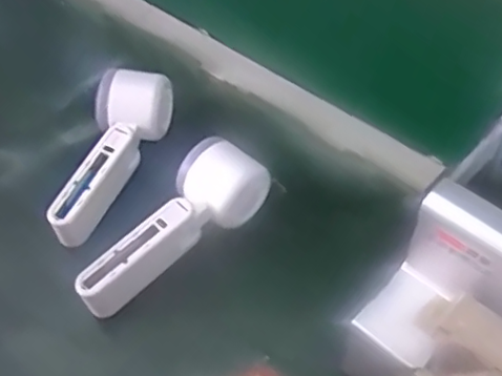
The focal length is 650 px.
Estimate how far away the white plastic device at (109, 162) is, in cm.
52.7
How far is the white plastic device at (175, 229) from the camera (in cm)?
49.5
